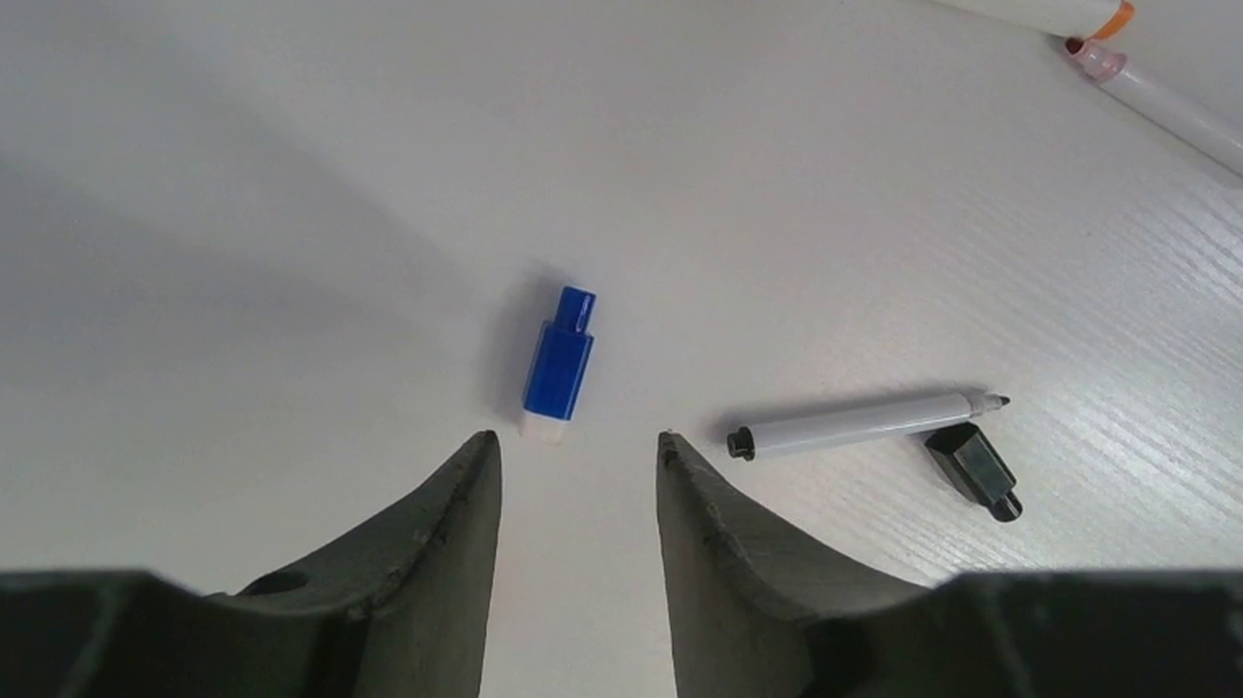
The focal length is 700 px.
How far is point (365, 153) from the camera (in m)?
0.171
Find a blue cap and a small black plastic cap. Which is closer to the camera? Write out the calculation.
Blue cap: at (563, 342), depth ≈ 17.7 cm
Small black plastic cap: at (970, 464), depth ≈ 20.2 cm
Comparison: 17.7 < 20.2
Answer: blue cap
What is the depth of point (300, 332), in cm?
17.7
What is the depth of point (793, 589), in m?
0.067
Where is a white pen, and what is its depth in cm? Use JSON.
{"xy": [789, 436], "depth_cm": 19.5}
